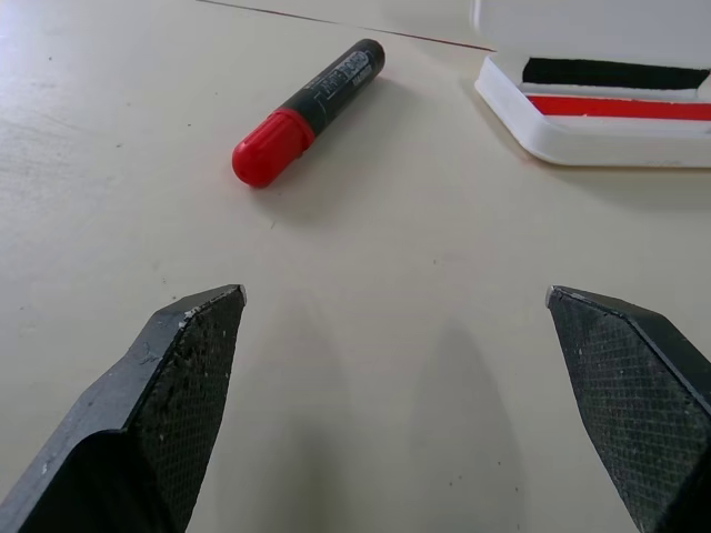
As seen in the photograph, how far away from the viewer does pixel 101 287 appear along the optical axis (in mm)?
121

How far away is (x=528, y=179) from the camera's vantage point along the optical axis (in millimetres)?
185

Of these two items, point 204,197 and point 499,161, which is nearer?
point 204,197

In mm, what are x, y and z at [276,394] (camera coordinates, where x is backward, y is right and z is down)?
(-108, -19, 31)

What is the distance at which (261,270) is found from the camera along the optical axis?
134 mm

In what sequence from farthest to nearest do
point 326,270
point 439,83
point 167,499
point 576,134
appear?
1. point 439,83
2. point 576,134
3. point 326,270
4. point 167,499

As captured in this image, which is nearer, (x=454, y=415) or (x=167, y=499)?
(x=167, y=499)

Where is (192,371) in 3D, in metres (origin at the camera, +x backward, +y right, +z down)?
(-0.071, -0.026, 0.017)

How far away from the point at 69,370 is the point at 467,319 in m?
0.107

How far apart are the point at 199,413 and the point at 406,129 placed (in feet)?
0.525

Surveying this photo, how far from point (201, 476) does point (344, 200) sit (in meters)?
0.107

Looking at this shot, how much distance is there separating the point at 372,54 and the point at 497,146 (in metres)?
0.075

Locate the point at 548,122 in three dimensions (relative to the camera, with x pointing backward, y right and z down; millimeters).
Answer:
(-182, 81, -61)

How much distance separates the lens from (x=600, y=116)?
8.42 inches

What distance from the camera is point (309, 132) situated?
172 mm

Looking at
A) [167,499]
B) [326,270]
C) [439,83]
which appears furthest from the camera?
[439,83]

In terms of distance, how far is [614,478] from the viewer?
2.96 inches

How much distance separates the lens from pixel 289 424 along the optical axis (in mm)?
104

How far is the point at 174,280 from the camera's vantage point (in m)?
0.126

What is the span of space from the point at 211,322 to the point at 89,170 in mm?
106

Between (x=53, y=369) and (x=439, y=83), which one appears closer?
(x=53, y=369)

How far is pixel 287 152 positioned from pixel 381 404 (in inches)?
3.92

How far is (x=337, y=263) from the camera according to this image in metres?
0.140
